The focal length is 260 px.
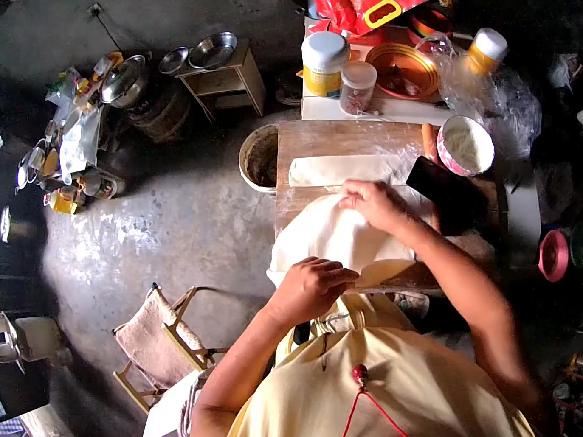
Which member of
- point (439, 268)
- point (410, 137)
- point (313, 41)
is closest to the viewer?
point (439, 268)

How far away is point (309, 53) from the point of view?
463 millimetres

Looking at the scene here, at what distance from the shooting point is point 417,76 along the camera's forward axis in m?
0.544

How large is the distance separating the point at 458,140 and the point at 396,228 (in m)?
0.306

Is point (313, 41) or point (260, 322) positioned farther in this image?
point (313, 41)

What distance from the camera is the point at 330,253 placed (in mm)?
493

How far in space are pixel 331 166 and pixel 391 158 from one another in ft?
0.431

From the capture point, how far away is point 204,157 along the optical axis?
1.617 m

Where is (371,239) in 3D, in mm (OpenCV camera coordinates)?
(152, 40, 481)

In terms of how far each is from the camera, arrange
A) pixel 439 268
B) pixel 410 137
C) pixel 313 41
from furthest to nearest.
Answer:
1. pixel 410 137
2. pixel 313 41
3. pixel 439 268

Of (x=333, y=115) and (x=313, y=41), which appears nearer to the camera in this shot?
(x=313, y=41)

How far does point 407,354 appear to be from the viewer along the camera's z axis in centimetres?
24.1

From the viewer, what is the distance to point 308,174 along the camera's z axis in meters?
0.540

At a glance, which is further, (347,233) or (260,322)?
(347,233)

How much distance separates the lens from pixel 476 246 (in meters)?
0.456

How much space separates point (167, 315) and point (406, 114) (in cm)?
122.2

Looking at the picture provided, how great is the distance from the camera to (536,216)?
1.521 ft

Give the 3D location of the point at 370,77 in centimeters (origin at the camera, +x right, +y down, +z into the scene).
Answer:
(15.4, -29.1, 46.1)

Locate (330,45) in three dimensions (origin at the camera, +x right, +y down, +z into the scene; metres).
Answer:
(0.070, -0.353, 0.440)

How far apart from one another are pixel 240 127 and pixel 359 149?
119.7cm

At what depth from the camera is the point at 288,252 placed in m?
0.512

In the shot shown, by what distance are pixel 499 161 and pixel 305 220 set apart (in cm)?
50.3

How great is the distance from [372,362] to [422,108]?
0.571 m
